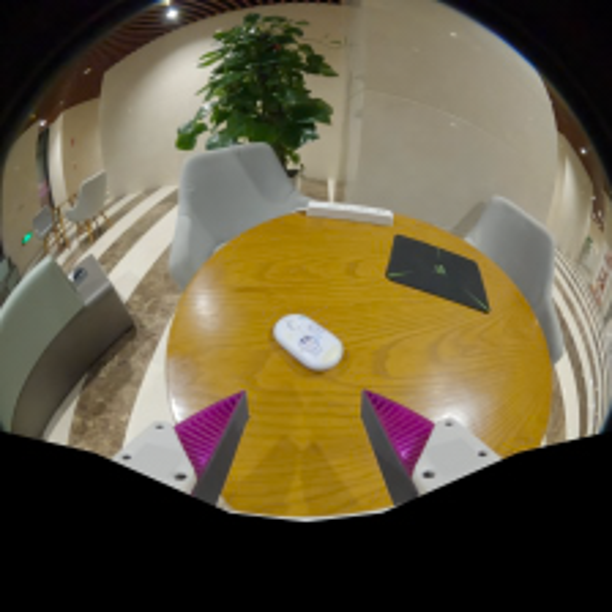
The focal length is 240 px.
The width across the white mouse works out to 5 cm.
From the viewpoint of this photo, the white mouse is 30 cm away.
